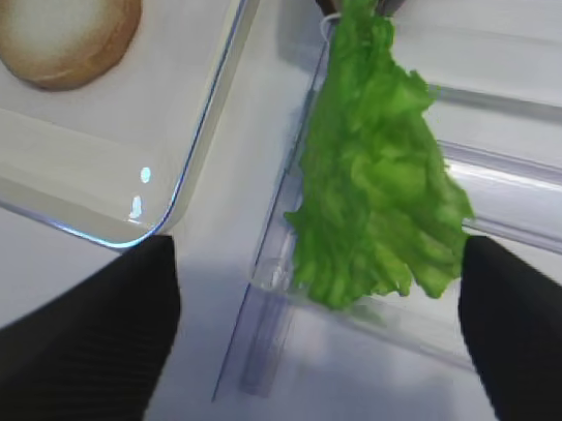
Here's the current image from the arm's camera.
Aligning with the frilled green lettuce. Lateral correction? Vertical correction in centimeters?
1.7 cm right, 1.2 cm up
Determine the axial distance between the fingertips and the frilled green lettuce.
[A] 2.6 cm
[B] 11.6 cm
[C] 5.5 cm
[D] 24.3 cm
C
